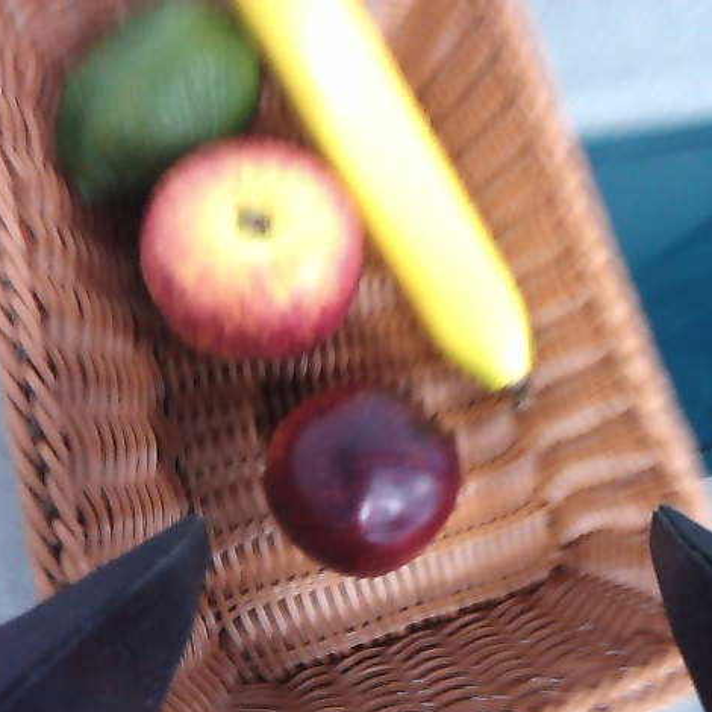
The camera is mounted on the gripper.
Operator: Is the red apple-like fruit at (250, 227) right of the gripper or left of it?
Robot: left
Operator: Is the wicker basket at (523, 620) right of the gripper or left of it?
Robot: right
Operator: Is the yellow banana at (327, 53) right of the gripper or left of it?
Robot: left
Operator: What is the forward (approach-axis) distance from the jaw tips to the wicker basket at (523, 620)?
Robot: 91 mm
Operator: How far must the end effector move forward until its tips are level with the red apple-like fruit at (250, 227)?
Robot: 95 mm
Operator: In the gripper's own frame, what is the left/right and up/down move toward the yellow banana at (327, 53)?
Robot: left 36 mm, then up 87 mm
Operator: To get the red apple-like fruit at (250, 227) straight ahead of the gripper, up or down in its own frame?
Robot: up
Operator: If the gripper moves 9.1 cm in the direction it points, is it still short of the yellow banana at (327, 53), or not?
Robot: yes
